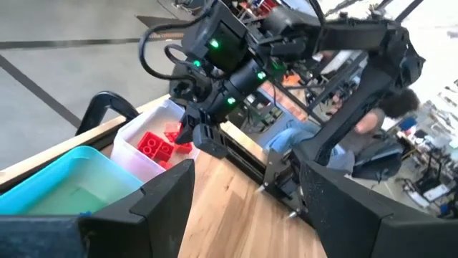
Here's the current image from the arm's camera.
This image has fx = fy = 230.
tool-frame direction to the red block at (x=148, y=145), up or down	down
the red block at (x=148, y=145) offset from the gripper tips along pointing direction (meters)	0.289
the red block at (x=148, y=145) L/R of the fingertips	left
